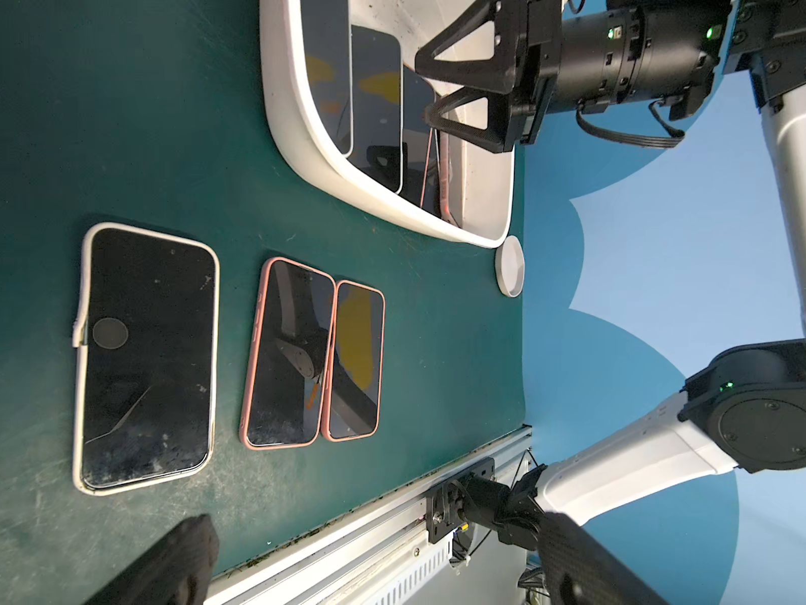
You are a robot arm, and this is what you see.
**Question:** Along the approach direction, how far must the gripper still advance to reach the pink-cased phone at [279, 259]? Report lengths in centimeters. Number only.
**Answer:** 21.1

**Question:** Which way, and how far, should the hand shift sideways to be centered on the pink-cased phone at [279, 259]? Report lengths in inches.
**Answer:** left by 3.3

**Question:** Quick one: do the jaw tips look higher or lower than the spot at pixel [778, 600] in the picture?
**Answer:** higher

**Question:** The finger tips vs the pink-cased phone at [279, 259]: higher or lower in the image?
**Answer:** lower

